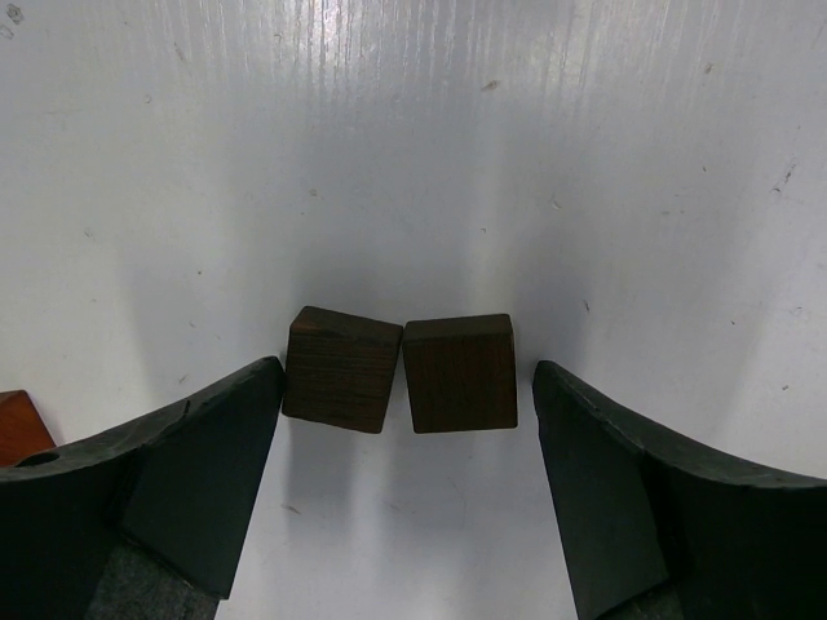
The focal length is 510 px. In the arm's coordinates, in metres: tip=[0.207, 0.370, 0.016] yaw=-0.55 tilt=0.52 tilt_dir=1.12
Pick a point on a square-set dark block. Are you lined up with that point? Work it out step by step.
Square-set dark block: at (460, 371)
Going straight down, the gripper lands at: (405, 370)
Offset right in the picture ≈ 0.017 m
Offset up in the picture ≈ 0.005 m
Picture right, in the arm's axes = (cos(yaw), sin(yaw)) = (cos(-0.55), sin(-0.55)) = (0.853, -0.523)
Picture up, in the arm's axes = (-sin(yaw), cos(yaw)) = (0.523, 0.853)
Move = offset right × picture right + offset up × picture up = 0.017 × (0.853, -0.523) + 0.005 × (0.523, 0.853) = (0.017, -0.005) m
Goal = tip + move = (0.207, 0.370) + (0.017, -0.005) = (0.224, 0.365) m
Distance to move = √(0.017² + (-0.005)²) = 0.018 m
Lined up (within 0.02 m)? 0.018 < 0.02, so yes
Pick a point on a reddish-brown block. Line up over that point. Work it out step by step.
Reddish-brown block: at (23, 435)
Going straight down, the gripper lands at: (405, 370)
Offset right in the picture ≈ -0.126 m
Offset up in the picture ≈ -0.027 m
Picture right, in the arm's axes = (cos(yaw), sin(yaw)) = (cos(-0.55), sin(-0.55)) = (0.853, -0.523)
Picture up, in the arm's axes = (-sin(yaw), cos(yaw)) = (0.523, 0.853)
Move = offset right × picture right + offset up × picture up = -0.126 × (0.853, -0.523) + (-0.027) × (0.523, 0.853) = (-0.122, 0.043) m
Goal = tip + move = (0.207, 0.370) + (-0.122, 0.043) = (0.085, 0.413) m
Distance to move = √((-0.122)² + 0.043²) = 0.129 m
Already lined up (within 0.02 m)? 0.129 ≥ 0.02, so no
